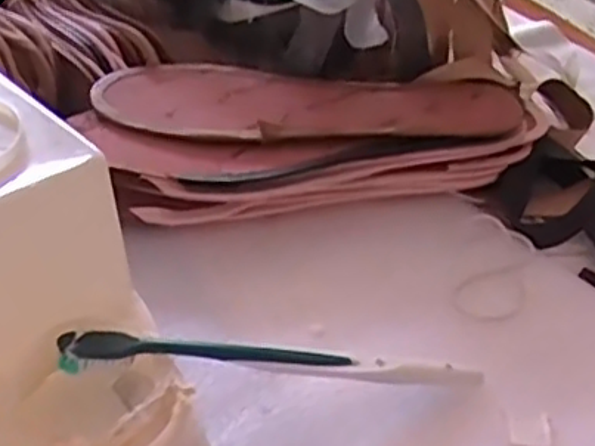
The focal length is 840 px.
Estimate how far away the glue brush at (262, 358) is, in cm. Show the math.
Opposite edges: (57, 360), (478, 371)
Real size across the line of sight ≈ 18.2 cm
Size in pixels = √((478 - 57)² + (371 - 360)²) = 421 px
Depth = focal length · real size / size in pixels = 840 · 18.2 / 421 = 36.3 cm
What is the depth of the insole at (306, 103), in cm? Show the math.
Opposite edges: (90, 94), (522, 122)
Real size across the line of sight ≈ 25.6 cm
Size in pixels = √((522 - 90)² + (122 - 94)²) = 433 px
Depth = focal length · real size / size in pixels = 840 · 25.6 / 433 = 49.7 cm
